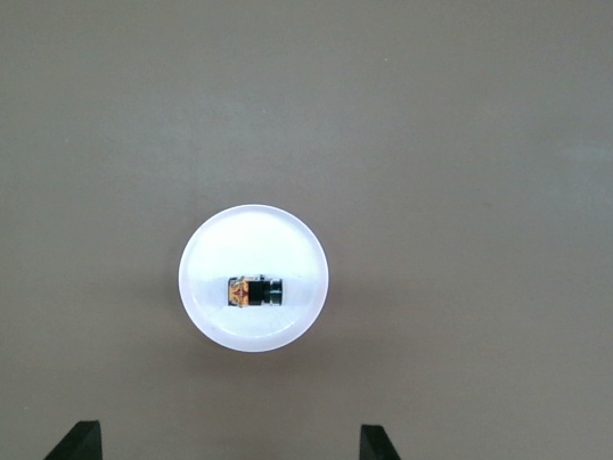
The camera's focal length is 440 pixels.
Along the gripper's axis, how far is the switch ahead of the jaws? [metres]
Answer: about 0.371 m
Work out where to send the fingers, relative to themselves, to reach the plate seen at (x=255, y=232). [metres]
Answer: right 0.005 m; up 0.067 m; forward 0.390 m
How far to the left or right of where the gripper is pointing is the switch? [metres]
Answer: right 0.002 m
